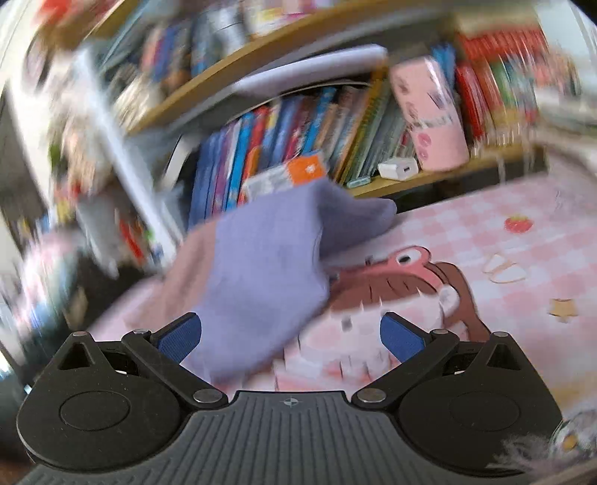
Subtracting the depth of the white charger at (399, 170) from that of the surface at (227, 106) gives 16.3 cm.
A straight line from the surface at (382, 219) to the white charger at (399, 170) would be 9.5 cm long.
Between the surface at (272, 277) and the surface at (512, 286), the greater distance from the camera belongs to the surface at (272, 277).
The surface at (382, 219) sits 34.7 cm from the camera.
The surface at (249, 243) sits 35.1 cm from the camera.
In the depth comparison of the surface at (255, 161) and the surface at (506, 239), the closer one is the surface at (506, 239).
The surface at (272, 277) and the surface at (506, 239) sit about 26.7 cm from each other.
